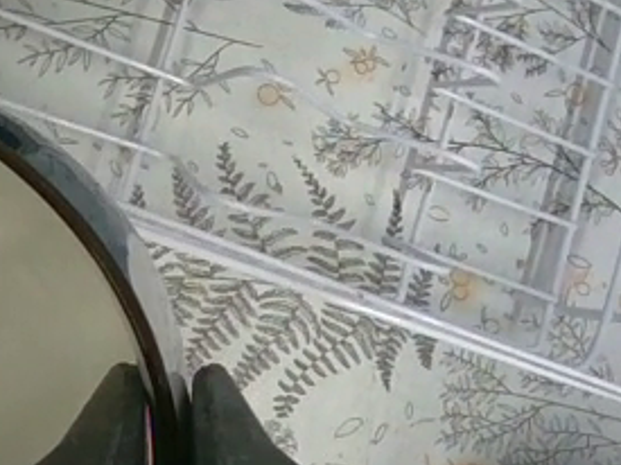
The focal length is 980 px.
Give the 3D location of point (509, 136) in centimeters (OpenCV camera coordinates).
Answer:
(7.9, -3.9, 41.6)

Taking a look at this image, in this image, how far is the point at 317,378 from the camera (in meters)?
0.379

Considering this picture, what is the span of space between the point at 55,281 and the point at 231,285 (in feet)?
0.708

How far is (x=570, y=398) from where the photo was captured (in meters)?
0.418

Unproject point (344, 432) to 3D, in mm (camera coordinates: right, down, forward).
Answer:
(12, 77, 381)

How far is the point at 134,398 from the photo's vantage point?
4.83 inches

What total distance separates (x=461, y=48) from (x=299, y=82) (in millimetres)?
72

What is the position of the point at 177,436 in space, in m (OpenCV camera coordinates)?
(-0.018, 0.028, 0.130)

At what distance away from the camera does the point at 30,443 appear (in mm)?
162

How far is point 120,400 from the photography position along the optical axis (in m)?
0.121

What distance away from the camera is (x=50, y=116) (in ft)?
1.144

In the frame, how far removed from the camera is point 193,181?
36.6cm

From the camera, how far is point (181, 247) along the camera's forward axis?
1.180 ft

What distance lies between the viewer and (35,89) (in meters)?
0.348

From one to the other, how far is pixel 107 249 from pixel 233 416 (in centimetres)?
2.7
